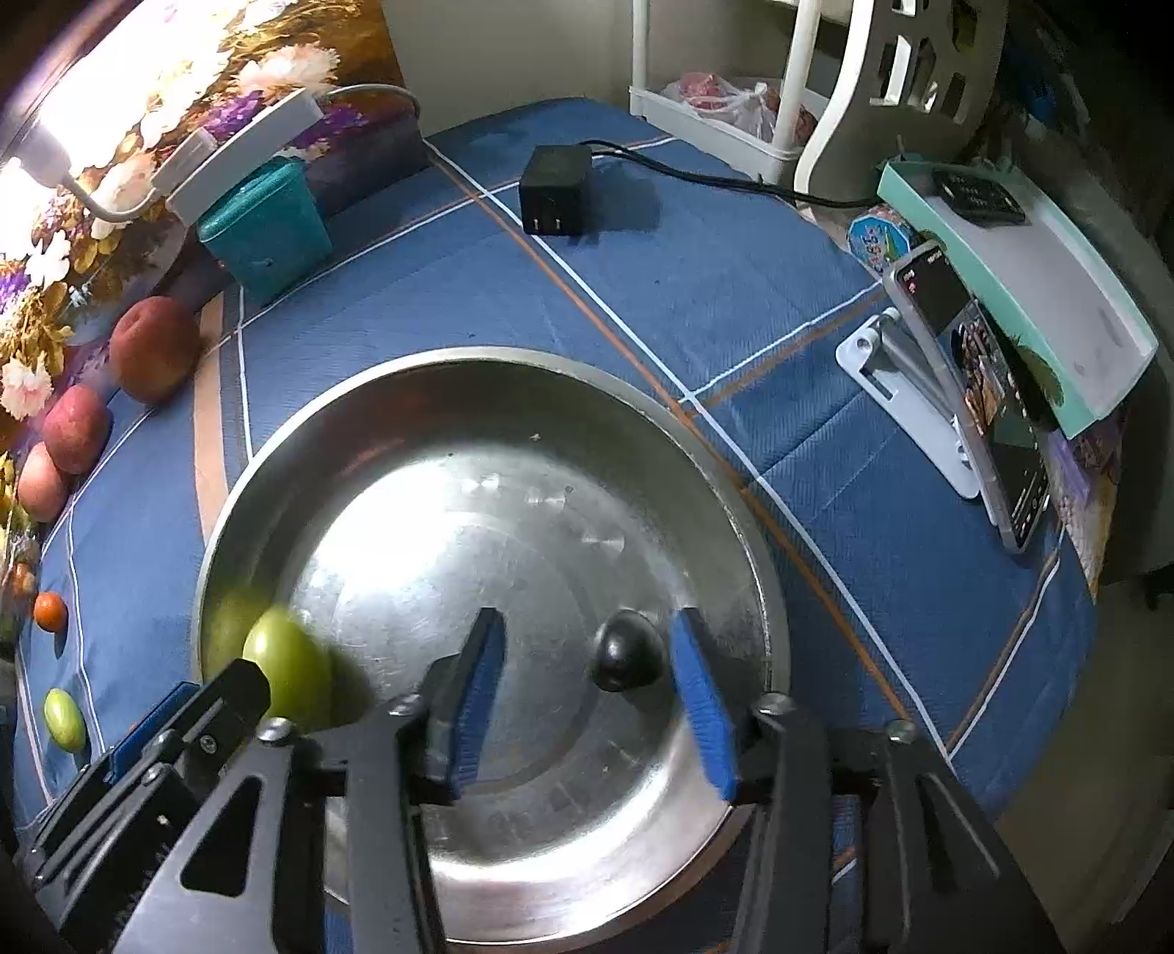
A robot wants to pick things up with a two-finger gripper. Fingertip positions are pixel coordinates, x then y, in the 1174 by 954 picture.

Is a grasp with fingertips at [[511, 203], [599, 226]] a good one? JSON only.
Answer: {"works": true}

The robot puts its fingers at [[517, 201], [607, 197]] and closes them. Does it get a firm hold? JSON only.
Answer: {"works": true}

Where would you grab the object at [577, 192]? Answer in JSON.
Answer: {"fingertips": [[515, 200], [609, 200]]}

